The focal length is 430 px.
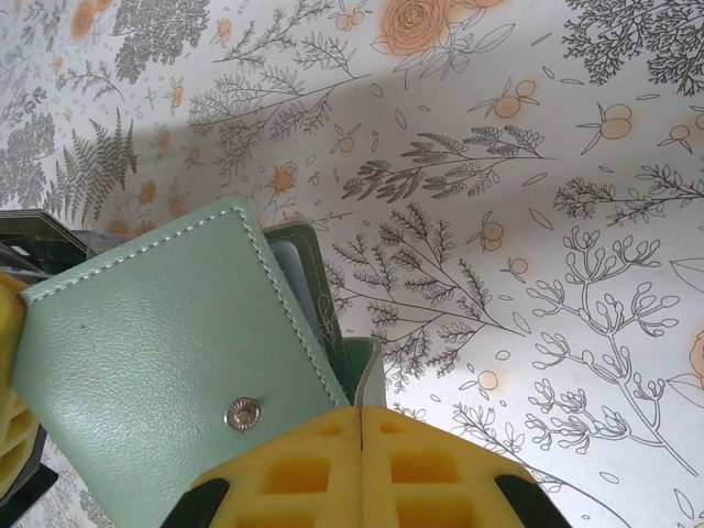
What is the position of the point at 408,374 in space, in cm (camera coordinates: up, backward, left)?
(-5.6, -21.9, -2.7)

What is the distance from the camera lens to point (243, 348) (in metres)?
0.110

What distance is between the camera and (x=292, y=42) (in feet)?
0.906

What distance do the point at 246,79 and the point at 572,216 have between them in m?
0.227

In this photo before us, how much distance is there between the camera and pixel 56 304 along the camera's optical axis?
106 mm

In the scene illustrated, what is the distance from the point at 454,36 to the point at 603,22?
68 mm

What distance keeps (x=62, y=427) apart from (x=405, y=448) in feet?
0.311

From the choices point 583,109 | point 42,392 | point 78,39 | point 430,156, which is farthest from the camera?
point 78,39

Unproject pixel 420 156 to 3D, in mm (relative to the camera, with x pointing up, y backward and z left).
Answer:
(56, -225, -34)

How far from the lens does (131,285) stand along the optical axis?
0.107 meters

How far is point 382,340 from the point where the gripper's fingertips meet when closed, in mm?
135

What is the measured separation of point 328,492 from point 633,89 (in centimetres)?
19.9

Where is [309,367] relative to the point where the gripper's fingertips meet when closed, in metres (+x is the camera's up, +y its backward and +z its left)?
(0.009, -0.018, 0.013)

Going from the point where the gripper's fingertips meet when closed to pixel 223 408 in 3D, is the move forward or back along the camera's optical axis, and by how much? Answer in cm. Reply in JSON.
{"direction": "forward", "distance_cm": 1.8}

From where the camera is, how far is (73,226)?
15.57 inches

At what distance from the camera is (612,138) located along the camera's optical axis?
181 millimetres

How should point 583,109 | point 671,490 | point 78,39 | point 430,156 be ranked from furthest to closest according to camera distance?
1. point 78,39
2. point 430,156
3. point 583,109
4. point 671,490

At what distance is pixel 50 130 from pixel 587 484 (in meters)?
0.531

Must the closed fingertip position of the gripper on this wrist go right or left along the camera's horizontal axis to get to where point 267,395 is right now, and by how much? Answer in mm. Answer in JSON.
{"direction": "left", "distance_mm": 24}

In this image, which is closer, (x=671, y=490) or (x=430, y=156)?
(x=671, y=490)

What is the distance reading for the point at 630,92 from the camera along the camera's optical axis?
179 millimetres

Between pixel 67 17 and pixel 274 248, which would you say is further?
pixel 67 17

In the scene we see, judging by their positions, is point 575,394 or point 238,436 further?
point 575,394

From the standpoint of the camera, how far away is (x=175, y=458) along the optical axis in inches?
4.45

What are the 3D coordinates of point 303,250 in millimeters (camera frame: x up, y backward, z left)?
(4, -120, 14)

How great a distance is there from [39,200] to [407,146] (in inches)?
15.93

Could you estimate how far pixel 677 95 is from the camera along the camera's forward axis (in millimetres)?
171
